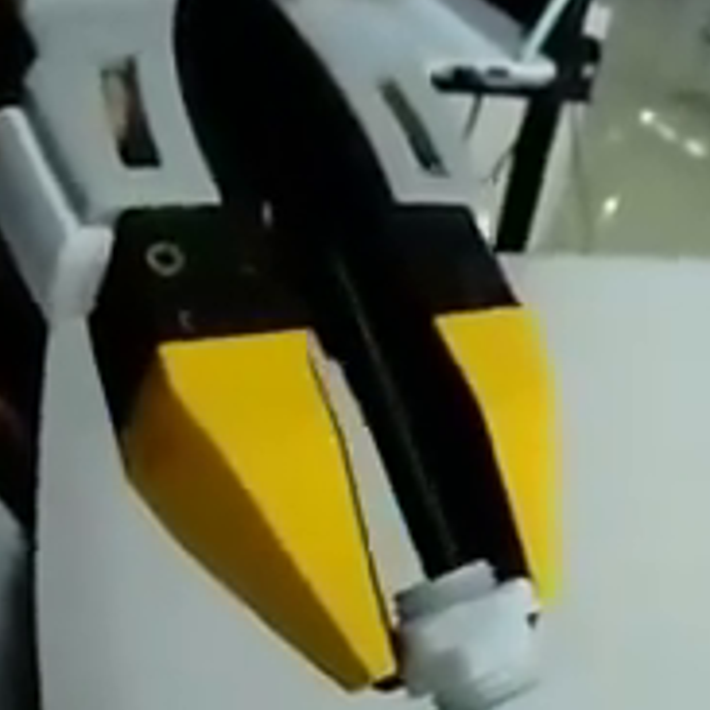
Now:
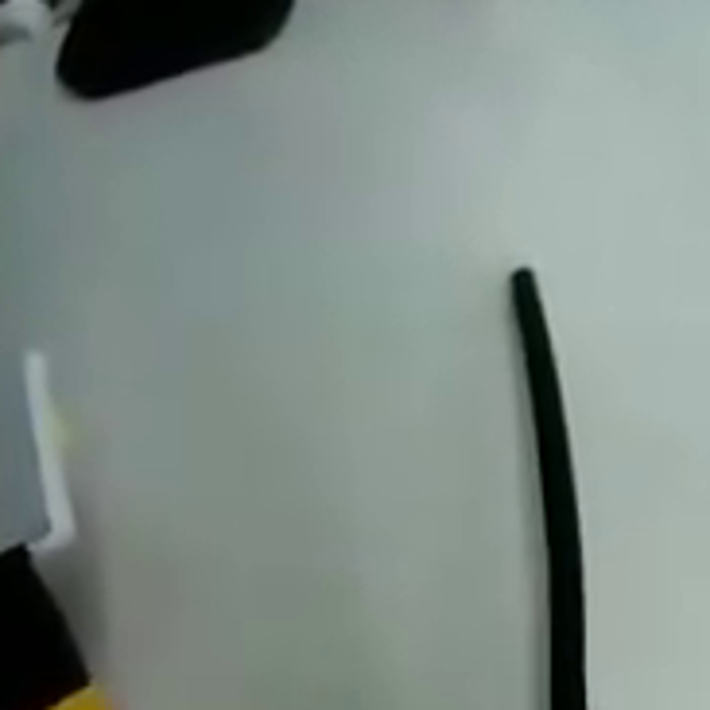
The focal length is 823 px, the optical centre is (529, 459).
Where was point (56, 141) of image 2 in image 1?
hidden
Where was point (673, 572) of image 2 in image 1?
[547, 650]
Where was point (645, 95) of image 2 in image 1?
hidden
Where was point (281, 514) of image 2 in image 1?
hidden
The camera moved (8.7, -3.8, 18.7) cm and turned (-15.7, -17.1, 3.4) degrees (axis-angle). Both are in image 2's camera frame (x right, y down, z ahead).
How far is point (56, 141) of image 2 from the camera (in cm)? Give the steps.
Match in image 1: hidden, so can't triangulate
Depth by eye ≈ 25.2 cm
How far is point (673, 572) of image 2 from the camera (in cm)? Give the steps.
Match in image 1: (547, 650)
Lens distortion: small
Corrected for the turn = (547, 650) rotated by (15.7, 17.1, -3.4) degrees = (805, 415)
Disparity in y = 415 − 572 = -157 px
Pixels from centre = 415 − 459 = -44 px
Depth = (focal length × move down − pixels from centre × move ahead) ÷ disparity = (823 × (-3.8) − (-44) × 18.7) ÷ (-157) = (-3127.4 − (-822.8)) ÷ (-157) = -2304.6 ÷ (-157) = 14.7 cm
